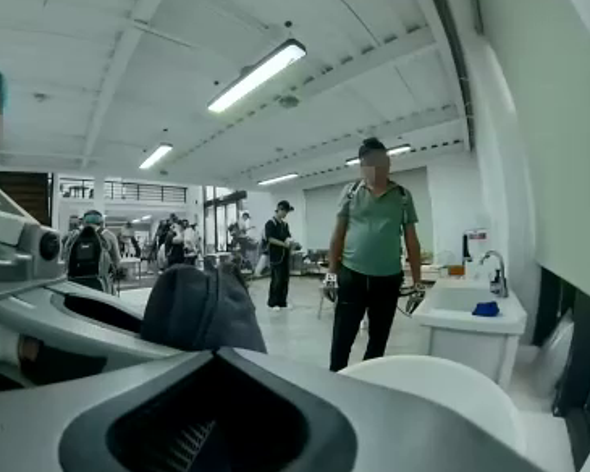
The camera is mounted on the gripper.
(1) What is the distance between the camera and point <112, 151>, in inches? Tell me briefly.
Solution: Relative to the camera, point <112, 151> sits at a depth of 124.8 in.
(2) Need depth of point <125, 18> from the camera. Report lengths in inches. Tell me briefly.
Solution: The depth of point <125, 18> is 46.9 in.
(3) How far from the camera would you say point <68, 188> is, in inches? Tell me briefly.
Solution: The camera is separated from point <68, 188> by 110.7 in.
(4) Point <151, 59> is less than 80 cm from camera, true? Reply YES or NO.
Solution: NO.
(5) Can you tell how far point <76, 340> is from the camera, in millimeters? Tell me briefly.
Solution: From the lens, point <76, 340> is about 86 mm away.
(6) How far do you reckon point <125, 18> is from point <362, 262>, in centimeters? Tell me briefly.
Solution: Going straight from point <125, 18> to point <362, 262> covers 252.4 cm.
